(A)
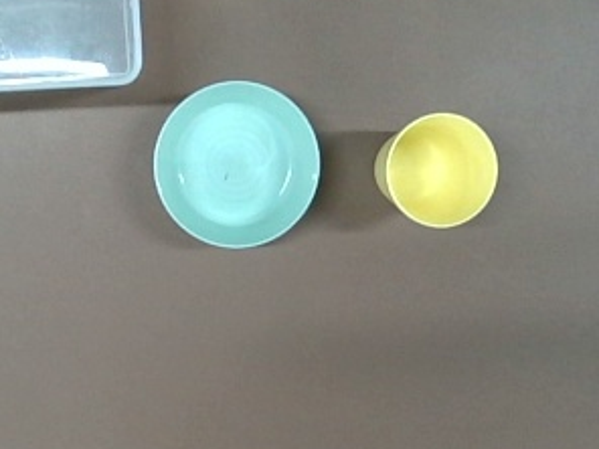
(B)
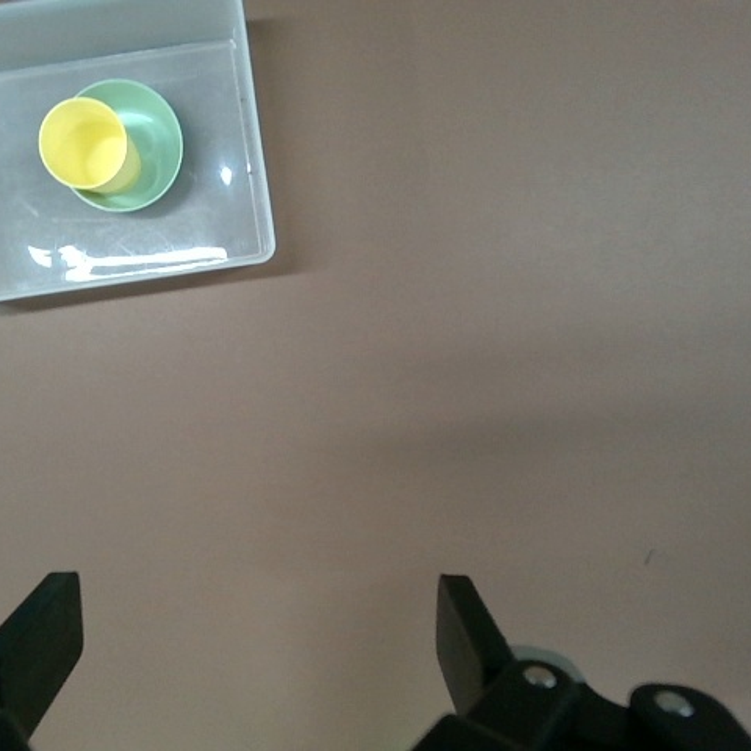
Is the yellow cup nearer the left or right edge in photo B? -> left
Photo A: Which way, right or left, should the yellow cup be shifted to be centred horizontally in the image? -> left
